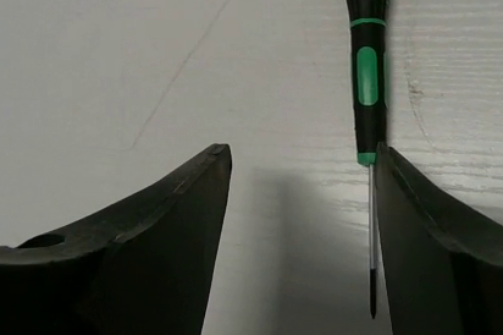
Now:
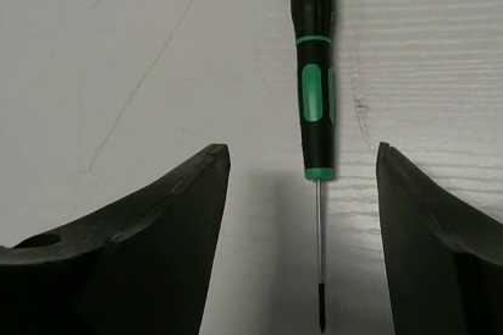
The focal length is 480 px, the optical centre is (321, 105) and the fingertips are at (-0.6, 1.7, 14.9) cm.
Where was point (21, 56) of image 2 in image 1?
[61, 33]
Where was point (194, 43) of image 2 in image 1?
[243, 23]
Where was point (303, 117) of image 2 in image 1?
[357, 101]
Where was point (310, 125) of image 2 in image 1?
[365, 109]
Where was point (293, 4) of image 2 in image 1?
out of view
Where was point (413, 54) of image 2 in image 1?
[470, 40]
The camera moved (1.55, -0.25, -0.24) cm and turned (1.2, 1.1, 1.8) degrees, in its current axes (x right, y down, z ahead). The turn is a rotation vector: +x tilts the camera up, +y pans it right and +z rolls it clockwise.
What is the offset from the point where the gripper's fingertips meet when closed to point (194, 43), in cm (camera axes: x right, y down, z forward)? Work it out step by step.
Same point in image 1: (243, 23)
Lens distortion: small
Without the rotation = (243, 23) rotated by (-1.2, -1.1, -1.8) degrees = (231, 36)
Shift in x = 231 − 194 = 37 px
Pixels from centre = 231 − 321 = -90 px
Depth = (focal length × move right − pixels from centre × move ahead) ÷ shift = (480 × 1.55 − (-90) × (-0.24)) ÷ 37 = (744 − 21.6) ÷ 37 = 722.4 ÷ 37 = 19.5 cm
Right of the camera = (x − centre x) × depth ÷ focal length = (194 − 321) × 19.5 ÷ 480 = -5.2 cm
Down from the camera = (y − centre y) × depth ÷ focal length = (43 − 105) × 19.5 ÷ 480 = -2.5 cm
From the fingertips = (right, down, depth) − fingertips = (-5.2, -2.5, 19.5) − (-0.6, 1.7, 14.9) = (-4.6, -4.2, 4.6) cm
Between the fingers? no
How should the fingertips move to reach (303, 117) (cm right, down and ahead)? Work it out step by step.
Same point in image 1: (357, 101)
Lens distortion: small
Without the rotation = (357, 101) rotated by (-1.2, -1.1, -1.8) degrees = (348, 110)
Shift in x = 348 − 303 = 45 px
Pixels from centre = 348 − 321 = 27 px
Depth = (focal length × move right − pixels from centre × move ahead) ÷ shift = (480 × 1.55 − 27 × (-0.24)) ÷ 45 = (744 − (-6.48)) ÷ 45 = 750.48 ÷ 45 = 16.7 cm
Right of the camera = (x − centre x) × depth ÷ focal length = (303 − 321) × 16.7 ÷ 480 = -0.6 cm
Down from the camera = (y − centre y) × depth ÷ focal length = (117 − 105) × 16.7 ÷ 480 = 0.4 cm
From the fingertips = (right, down, depth) − fingertips = (-0.6, 0.4, 16.7) − (-0.6, 1.7, 14.9) = (0.0, -1.3, 1.8) cm
Between the fingers? no
